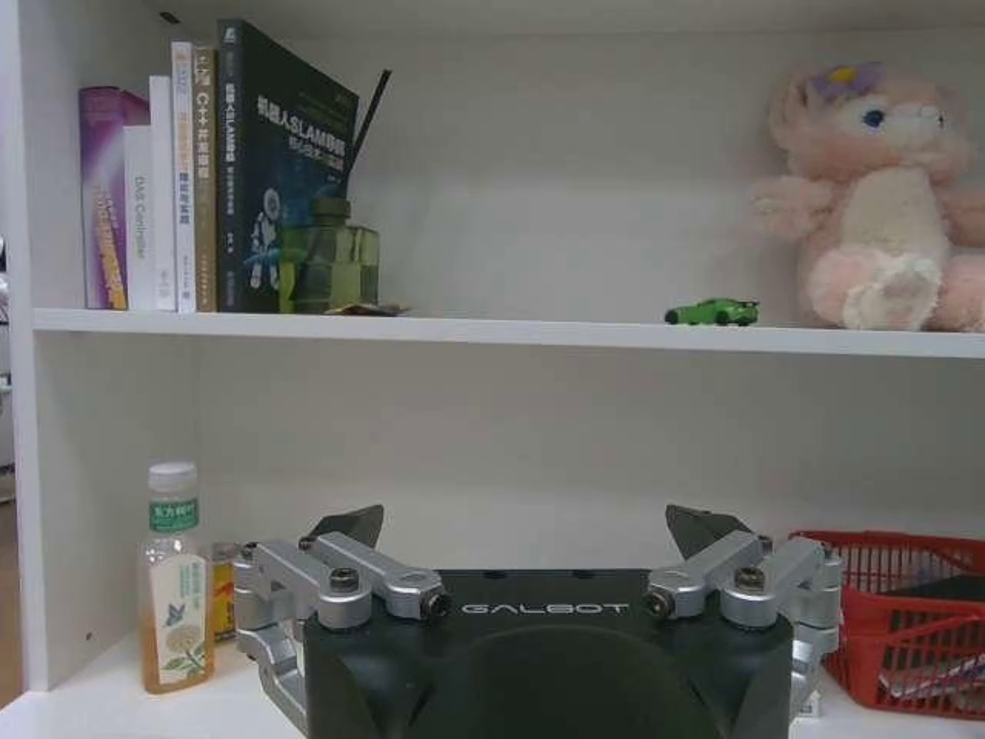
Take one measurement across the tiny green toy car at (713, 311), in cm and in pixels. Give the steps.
Real span: about 7.8 cm
Opposite edges: (667, 311), (759, 311)
Span in pixels = 759 - 667 = 92 px
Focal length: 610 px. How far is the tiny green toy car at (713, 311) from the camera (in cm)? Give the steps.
Depth = focal length * real span / span in pixels = 610 * 7.8 / 92 = 51.7 cm
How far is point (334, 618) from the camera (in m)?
0.128
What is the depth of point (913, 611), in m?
0.520
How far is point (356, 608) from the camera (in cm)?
12.9
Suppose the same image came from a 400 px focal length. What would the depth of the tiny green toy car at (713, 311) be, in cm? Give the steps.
Depth = focal length * real span / span in pixels = 400 * 7.8 / 92 = 33.9 cm
